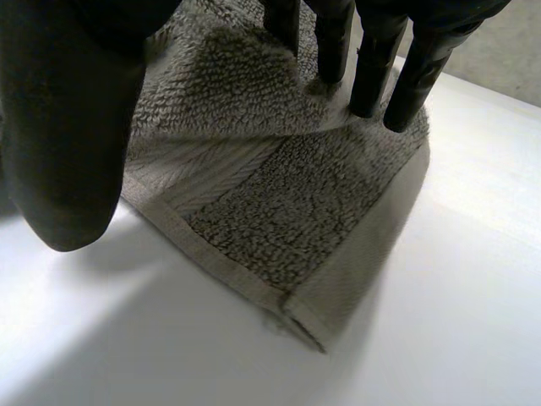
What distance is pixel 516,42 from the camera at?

It's roughly 56 cm from the lens.

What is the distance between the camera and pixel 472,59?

That's 59 cm.

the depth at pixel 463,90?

It's 53 cm away.

